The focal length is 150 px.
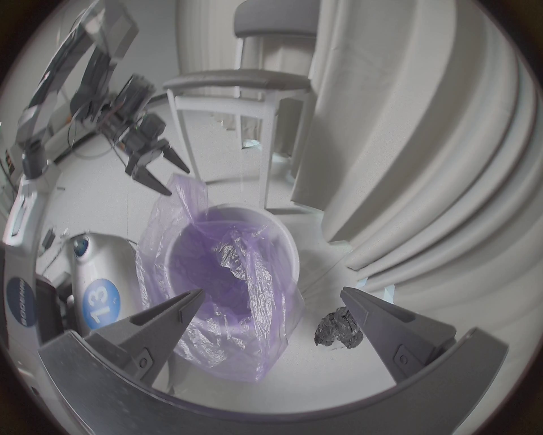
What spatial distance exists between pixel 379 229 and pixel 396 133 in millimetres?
259

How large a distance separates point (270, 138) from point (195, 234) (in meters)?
0.27

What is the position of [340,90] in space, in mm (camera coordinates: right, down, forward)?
(159, -294, 253)

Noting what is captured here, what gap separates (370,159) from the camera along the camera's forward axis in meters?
0.29

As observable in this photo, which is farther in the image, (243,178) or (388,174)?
(243,178)

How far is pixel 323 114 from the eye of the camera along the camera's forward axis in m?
0.31

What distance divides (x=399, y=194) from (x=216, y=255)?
451 mm

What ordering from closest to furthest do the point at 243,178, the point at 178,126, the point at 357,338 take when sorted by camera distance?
the point at 357,338, the point at 178,126, the point at 243,178

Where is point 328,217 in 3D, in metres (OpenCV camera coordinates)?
(0.200, -0.002, 0.490)

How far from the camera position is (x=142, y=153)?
0.624ft

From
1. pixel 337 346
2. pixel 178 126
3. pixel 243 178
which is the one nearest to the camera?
pixel 337 346

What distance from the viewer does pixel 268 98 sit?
246mm

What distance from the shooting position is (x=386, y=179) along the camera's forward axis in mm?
259

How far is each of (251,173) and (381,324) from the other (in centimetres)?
72.5

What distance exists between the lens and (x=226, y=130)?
0.96 m

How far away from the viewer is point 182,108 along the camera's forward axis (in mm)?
332

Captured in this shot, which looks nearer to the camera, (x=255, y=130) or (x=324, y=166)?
(x=324, y=166)

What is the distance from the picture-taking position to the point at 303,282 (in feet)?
1.45

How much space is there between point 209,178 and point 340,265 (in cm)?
67.3

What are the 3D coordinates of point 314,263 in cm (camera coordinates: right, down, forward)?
(14.9, 15.4, 47.7)

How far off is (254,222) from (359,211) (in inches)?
10.84

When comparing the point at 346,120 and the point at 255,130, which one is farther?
the point at 255,130

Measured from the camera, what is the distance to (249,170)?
2.360 ft
